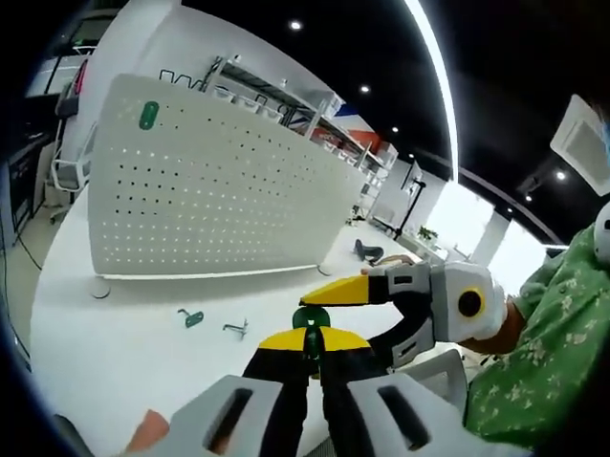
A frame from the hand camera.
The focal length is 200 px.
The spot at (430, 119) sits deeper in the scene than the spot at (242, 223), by 2383 millimetres.
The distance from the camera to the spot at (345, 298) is 127 millimetres.
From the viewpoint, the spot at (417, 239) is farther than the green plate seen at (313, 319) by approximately 3066 millimetres.
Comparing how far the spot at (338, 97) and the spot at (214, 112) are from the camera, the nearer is the spot at (214, 112).
